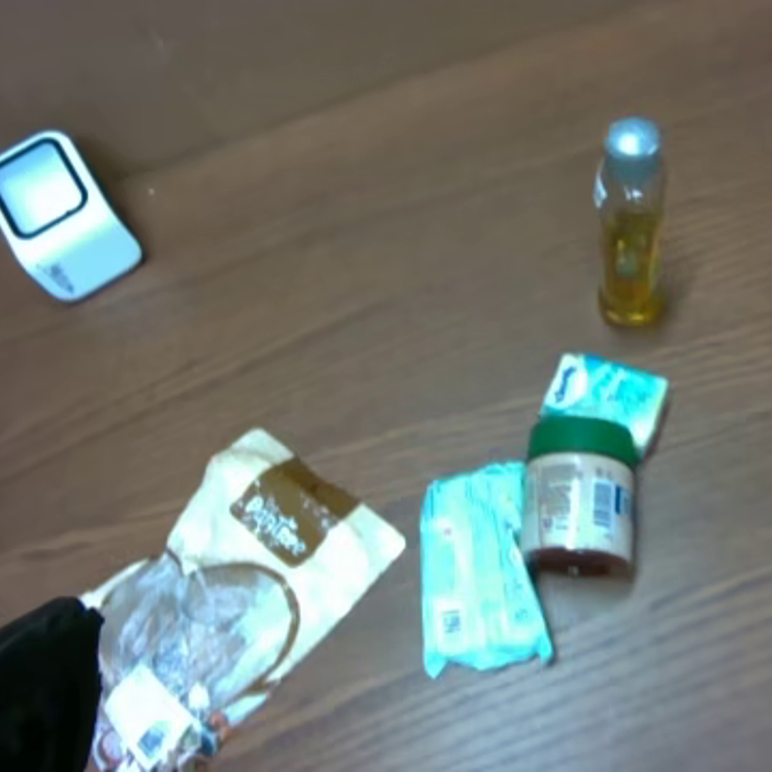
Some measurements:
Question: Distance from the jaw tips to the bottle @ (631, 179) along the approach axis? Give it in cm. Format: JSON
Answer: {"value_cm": 33.7}

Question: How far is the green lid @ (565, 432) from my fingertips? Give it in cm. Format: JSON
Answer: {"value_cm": 33.0}

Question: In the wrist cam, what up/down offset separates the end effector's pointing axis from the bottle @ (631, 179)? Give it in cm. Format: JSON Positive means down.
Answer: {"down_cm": -1.2}

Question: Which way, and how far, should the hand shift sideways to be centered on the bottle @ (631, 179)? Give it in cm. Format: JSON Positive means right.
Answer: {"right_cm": 9.2}

